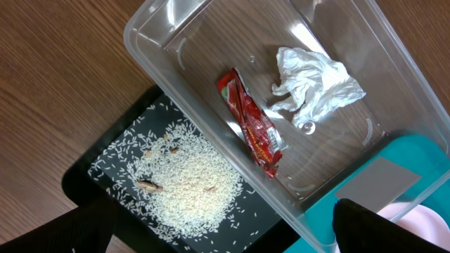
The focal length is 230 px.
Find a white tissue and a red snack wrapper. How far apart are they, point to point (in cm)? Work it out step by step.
White tissue: at (322, 88), depth ~ 24.6 cm
Red snack wrapper: at (264, 141), depth ~ 28.3 cm
Difference in the image plane ~ 8.2 cm
Depth difference = 28.3 - 24.6 = 3.7 cm
Distance = sqrt(difference in the image plane**2 + depth difference**2) = sqrt(8.2**2 + 3.7**2) = 9.0 cm
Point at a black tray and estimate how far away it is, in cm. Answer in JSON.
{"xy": [83, 190], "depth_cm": 29.4}
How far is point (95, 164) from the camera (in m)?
0.30
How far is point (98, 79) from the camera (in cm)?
28.4
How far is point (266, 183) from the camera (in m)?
0.25
